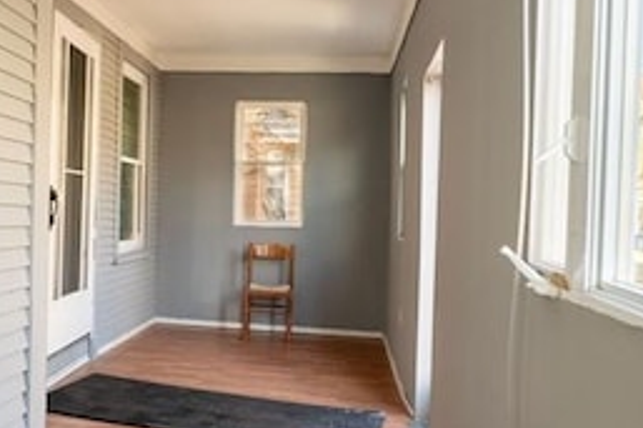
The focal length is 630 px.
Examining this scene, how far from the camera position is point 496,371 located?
1.67 metres

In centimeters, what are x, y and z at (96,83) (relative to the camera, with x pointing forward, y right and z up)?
(436, -165, 94)

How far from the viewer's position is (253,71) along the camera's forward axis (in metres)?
5.91

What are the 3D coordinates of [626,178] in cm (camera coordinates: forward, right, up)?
(112, 50, 6)

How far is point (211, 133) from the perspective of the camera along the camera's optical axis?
19.4 feet

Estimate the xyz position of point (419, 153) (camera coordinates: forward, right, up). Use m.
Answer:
(3.76, 0.54, 0.35)

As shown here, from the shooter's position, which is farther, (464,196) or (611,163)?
(464,196)

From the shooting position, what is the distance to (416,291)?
3609mm

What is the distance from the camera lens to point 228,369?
4.46 m

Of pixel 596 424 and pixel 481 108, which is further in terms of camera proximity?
pixel 481 108

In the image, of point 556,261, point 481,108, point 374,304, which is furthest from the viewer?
point 374,304

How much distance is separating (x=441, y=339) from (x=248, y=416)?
1.44m

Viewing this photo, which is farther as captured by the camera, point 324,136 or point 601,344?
point 324,136

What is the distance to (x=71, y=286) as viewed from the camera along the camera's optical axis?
406 centimetres

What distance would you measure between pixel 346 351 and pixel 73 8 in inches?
133

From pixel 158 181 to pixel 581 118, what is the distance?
5.08m

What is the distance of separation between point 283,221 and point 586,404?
4.93 m

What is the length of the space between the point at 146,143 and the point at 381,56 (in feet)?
7.50

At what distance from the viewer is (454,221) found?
234 centimetres

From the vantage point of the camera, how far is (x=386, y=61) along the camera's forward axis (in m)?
5.83

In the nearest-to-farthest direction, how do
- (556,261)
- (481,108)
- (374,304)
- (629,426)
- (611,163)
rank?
(629,426), (611,163), (556,261), (481,108), (374,304)

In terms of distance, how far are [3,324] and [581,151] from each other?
1687mm

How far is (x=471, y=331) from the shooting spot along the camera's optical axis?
1.97m
